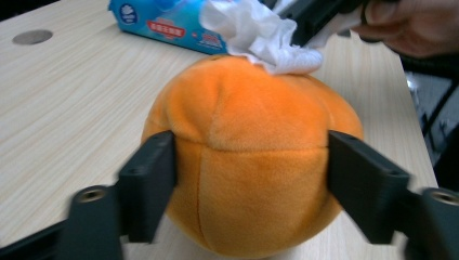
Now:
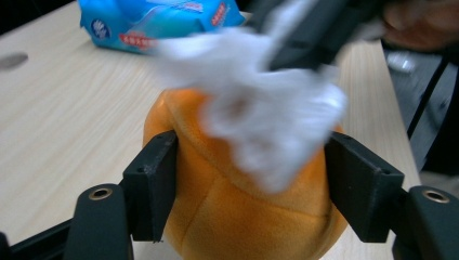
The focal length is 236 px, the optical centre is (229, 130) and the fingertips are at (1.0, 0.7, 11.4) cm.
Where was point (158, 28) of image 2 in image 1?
[188, 18]
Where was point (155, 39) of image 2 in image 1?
[183, 29]
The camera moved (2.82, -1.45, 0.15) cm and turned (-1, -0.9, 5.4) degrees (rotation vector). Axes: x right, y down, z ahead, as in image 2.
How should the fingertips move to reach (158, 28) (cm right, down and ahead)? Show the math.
Same point in image 1: (188, 18)
Lens distortion: small
Without the rotation = (188, 18) rotated by (1, 0.9, -5.4) degrees = (181, 17)
Disparity in x = 181 - 158 = 23 px
Pixels from centre = 181 - 229 = -48 px
Depth = (focal length * move right - pixels from centre * move ahead) / disparity = (236 * 2.82 - (-48) * 0.15) / 23 = (665.52 - (-7.2)) / 23 = 672.72 / 23 = 29.2 cm
Right of the camera = (x - centre x) * depth / focal length = (158 - 229) * 29.2 / 236 = -8.8 cm
Down from the camera = (y - centre y) * depth / focal length = (28 - 130) * 29.2 / 236 = -12.6 cm
Offset = (right, down, depth) - fingertips = (-8.8, -12.6, 29.2) - (1.0, 0.7, 11.4) = (-9.8, -13.3, 17.8) cm
Between the fingers? no
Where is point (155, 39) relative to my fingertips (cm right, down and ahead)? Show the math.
Same point in image 1: (183, 29)
Lens distortion: small
Without the rotation = (183, 29) rotated by (1, 0.9, -5.4) degrees = (177, 29)
Disparity in x = 177 - 155 = 22 px
Pixels from centre = 177 - 229 = -52 px
Depth = (focal length * move right - pixels from centre * move ahead) / disparity = (236 * 2.82 - (-52) * 0.15) / 22 = (665.52 - (-7.8)) / 22 = 673.32 / 22 = 30.6 cm
Right of the camera = (x - centre x) * depth / focal length = (155 - 229) * 30.6 / 236 = -9.6 cm
Down from the camera = (y - centre y) * depth / focal length = (39 - 130) * 30.6 / 236 = -11.8 cm
Offset = (right, down, depth) - fingertips = (-9.6, -11.8, 30.6) - (1.0, 0.7, 11.4) = (-10.6, -12.5, 19.2) cm
Between the fingers? no
